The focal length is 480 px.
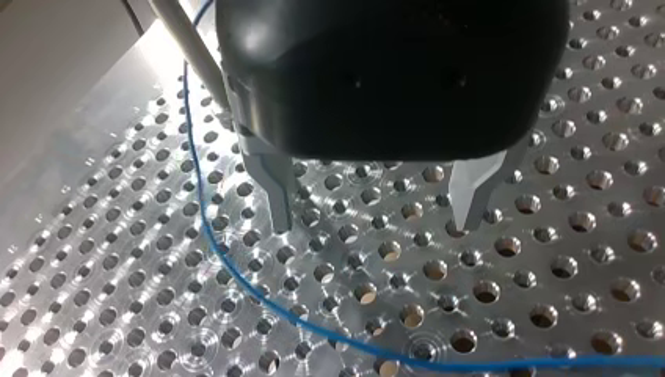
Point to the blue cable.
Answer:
[231,267]

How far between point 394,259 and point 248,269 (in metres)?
0.064

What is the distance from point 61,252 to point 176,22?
129mm

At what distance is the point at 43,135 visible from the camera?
0.299m

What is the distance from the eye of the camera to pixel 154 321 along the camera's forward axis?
205mm

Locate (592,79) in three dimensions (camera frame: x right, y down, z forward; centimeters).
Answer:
(11.1, -5.4, 20.9)

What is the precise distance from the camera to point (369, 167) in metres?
0.216

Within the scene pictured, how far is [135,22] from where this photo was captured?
0.365 metres

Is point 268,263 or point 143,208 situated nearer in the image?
point 268,263

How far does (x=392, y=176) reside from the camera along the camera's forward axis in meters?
0.210

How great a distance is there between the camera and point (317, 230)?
0.207m

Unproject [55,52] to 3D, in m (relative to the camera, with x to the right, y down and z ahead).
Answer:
(-0.213, -0.114, 0.361)

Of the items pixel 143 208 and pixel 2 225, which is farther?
pixel 2 225

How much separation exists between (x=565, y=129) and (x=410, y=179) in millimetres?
68

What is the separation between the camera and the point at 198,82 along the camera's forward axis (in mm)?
282

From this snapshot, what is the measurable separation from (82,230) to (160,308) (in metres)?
0.073

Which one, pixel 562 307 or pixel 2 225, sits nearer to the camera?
pixel 562 307

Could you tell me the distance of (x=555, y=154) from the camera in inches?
7.66
